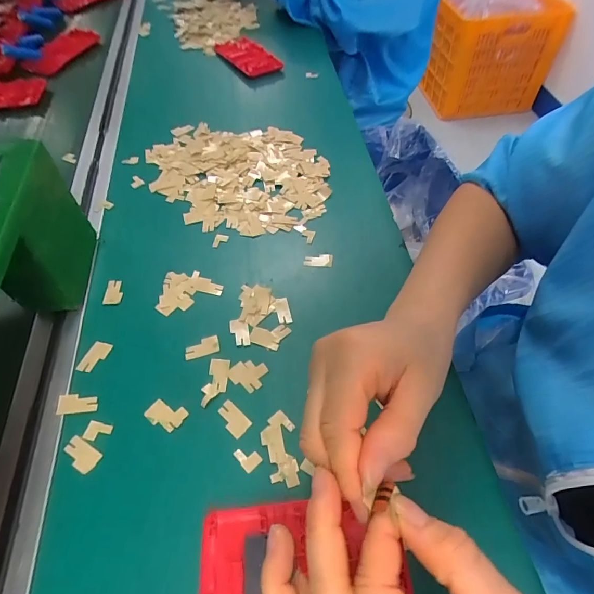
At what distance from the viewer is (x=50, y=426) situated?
30.0 cm

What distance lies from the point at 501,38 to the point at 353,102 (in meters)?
0.942

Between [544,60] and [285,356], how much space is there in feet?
6.086

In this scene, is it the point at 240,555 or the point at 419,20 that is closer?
the point at 240,555

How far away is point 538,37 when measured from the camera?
56.83 inches

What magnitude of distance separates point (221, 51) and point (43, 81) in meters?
0.262

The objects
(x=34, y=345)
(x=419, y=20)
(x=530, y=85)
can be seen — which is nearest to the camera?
(x=34, y=345)

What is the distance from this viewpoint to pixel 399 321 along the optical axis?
21.5 cm

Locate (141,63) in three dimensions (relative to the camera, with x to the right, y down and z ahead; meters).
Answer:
(-0.288, -0.435, 0.776)

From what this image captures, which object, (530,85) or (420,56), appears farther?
(530,85)

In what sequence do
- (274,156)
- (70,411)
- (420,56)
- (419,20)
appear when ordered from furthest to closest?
(420,56)
(419,20)
(274,156)
(70,411)

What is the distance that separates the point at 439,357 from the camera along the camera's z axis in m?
0.206

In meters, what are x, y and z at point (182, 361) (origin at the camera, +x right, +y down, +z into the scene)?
(-0.093, 0.053, 0.331)

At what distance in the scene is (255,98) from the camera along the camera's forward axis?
24.77 inches

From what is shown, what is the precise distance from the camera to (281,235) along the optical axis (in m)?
0.412

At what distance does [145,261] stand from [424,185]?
581 mm

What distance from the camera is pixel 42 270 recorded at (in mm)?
314

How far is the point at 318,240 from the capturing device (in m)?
0.407

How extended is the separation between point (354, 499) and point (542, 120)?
0.307 meters

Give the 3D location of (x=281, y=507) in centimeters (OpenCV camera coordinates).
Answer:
(-1.0, 13.5, 25.4)

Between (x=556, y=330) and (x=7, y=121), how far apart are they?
0.679 meters

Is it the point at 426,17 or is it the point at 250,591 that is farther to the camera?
the point at 426,17

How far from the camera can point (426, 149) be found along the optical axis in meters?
0.737
